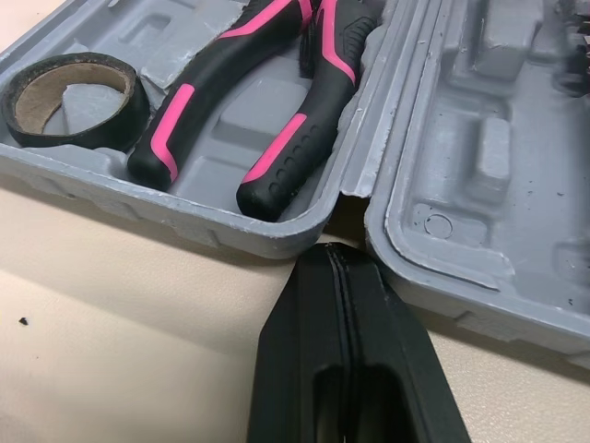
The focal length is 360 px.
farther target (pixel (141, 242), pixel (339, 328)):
Pixel (141, 242)
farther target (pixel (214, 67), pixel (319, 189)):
Pixel (214, 67)
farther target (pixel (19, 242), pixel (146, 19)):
Pixel (146, 19)
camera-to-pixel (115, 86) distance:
12.3 centimeters
